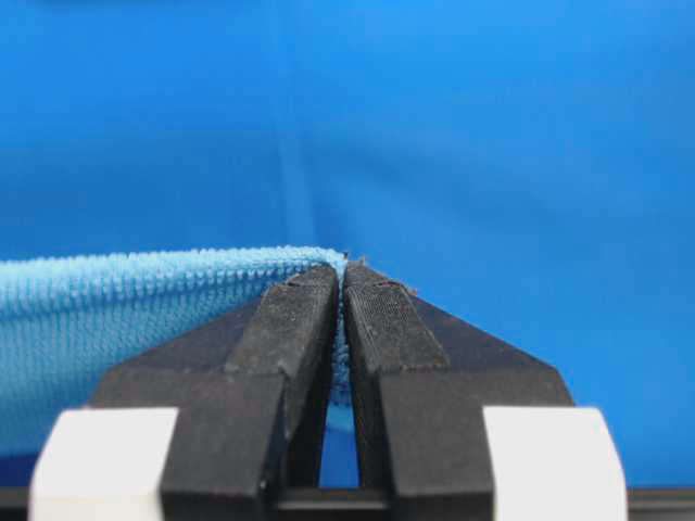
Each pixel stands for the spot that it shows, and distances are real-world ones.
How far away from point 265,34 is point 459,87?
0.300 feet

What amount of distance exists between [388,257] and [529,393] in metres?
0.169

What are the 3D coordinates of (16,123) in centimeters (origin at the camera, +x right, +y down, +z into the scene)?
(-13.5, -5.6, 29.1)

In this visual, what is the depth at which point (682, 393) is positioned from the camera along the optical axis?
230mm

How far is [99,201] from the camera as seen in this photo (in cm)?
27.1

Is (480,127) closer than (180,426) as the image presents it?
No

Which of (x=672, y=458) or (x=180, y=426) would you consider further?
(x=672, y=458)

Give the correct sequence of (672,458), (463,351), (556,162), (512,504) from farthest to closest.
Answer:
(556,162)
(672,458)
(463,351)
(512,504)

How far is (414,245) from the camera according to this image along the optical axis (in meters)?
0.258

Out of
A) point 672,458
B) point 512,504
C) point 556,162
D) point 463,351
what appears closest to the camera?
point 512,504

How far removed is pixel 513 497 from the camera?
6.7cm

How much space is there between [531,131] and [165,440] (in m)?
0.243

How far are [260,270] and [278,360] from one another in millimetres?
57

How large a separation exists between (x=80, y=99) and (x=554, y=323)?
0.215 m

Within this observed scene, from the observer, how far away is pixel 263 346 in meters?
0.104

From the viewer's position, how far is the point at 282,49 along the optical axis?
1.012 ft

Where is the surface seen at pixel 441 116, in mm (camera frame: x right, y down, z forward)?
(44, -58, 288)

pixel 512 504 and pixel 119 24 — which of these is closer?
pixel 512 504

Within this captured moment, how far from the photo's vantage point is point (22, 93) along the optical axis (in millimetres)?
299

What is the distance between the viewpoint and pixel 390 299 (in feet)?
0.426

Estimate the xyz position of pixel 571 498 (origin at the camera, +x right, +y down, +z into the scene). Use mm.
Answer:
(23, 23, 66)

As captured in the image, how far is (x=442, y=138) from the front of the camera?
28.3cm

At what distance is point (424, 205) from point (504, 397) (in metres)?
0.183
